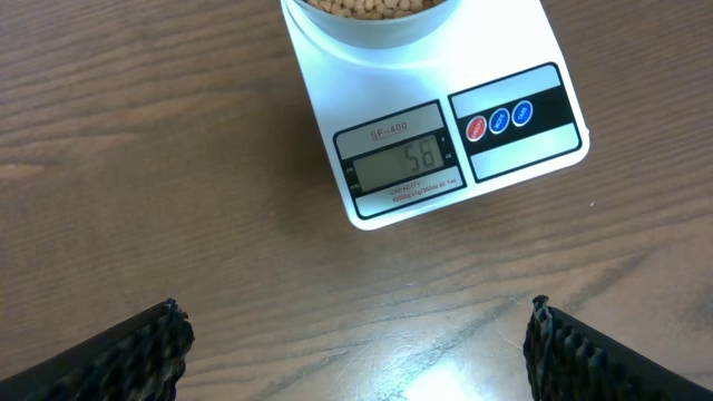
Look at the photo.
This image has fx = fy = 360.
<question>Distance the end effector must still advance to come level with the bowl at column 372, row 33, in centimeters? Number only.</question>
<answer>13.4</answer>
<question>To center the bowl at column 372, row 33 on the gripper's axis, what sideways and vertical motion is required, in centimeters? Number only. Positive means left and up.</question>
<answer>(-0.7, 6.8)</answer>
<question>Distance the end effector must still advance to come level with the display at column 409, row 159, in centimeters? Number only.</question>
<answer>13.5</answer>
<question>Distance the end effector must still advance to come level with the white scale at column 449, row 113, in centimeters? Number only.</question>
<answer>14.7</answer>
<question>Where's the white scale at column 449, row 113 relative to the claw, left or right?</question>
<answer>right</answer>
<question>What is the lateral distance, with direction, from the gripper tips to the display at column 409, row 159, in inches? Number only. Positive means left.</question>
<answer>-1.2</answer>
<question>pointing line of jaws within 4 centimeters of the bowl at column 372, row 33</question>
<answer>No</answer>
